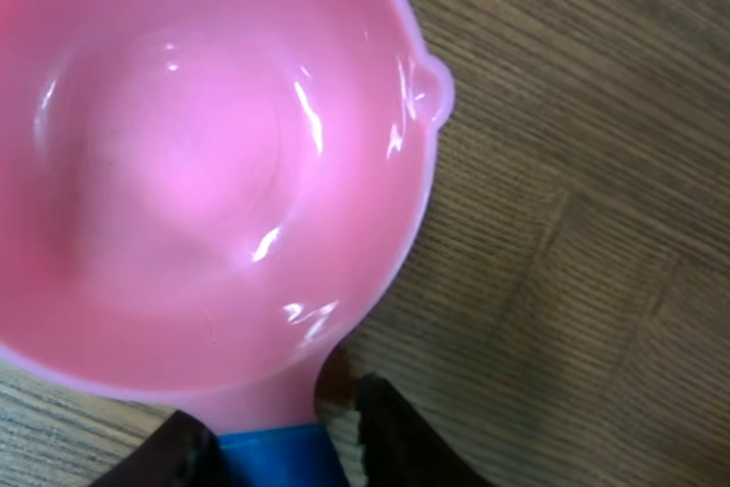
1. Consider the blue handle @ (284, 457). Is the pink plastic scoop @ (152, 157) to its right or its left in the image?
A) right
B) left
B
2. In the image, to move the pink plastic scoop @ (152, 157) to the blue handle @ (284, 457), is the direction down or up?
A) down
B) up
A
